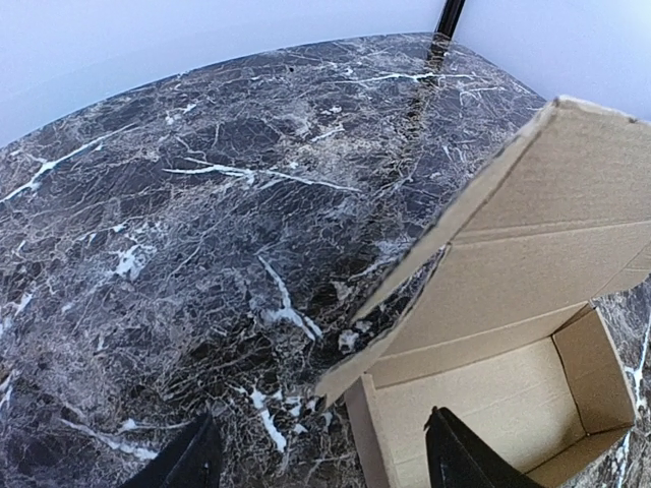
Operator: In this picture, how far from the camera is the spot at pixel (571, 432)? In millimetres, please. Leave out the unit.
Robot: 185
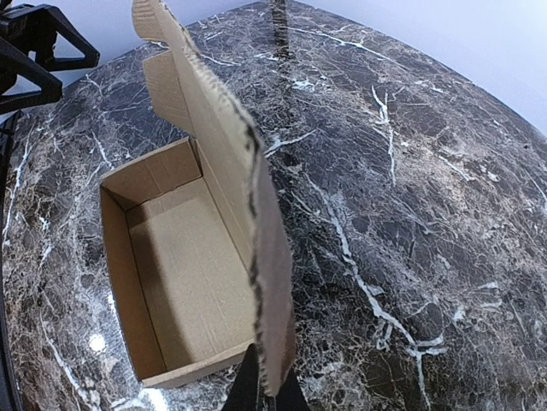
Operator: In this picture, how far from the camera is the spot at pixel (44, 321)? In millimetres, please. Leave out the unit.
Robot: 216
